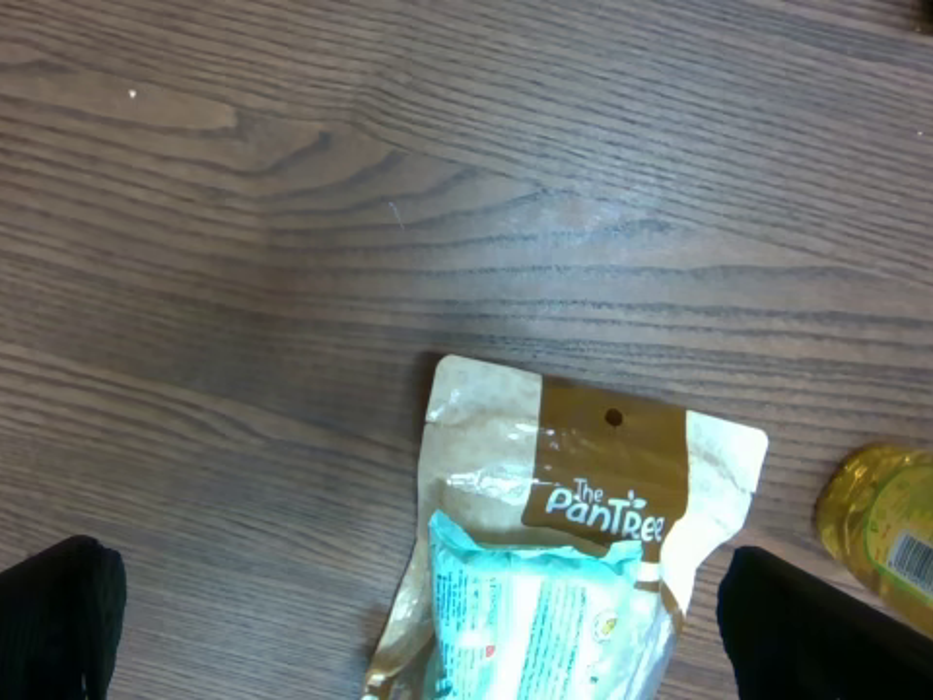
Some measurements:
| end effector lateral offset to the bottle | Right 7.5 in |
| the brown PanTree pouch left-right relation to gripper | Right |
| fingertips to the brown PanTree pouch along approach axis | 5.1 in |
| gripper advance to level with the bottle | 4.4 in |
